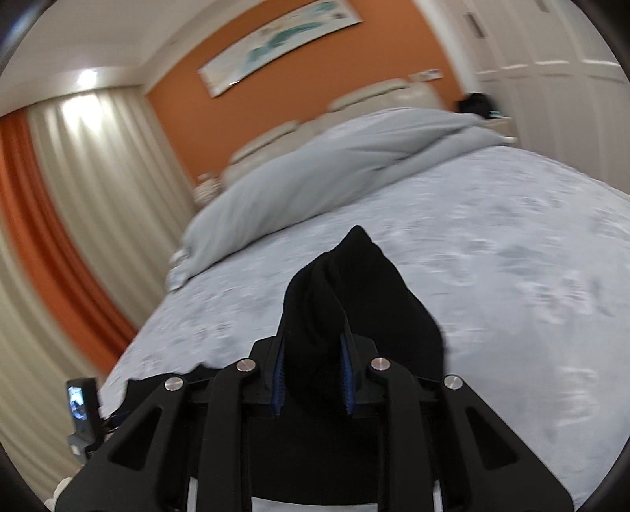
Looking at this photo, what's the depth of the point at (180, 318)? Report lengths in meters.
Depth: 0.73 m.
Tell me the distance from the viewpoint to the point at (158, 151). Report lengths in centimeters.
Around 190 cm.
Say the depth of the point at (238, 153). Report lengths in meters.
It's about 1.82 m away.
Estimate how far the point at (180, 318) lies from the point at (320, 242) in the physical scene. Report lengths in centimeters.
approx 54 cm
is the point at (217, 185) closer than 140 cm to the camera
Nope
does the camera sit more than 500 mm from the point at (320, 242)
Yep
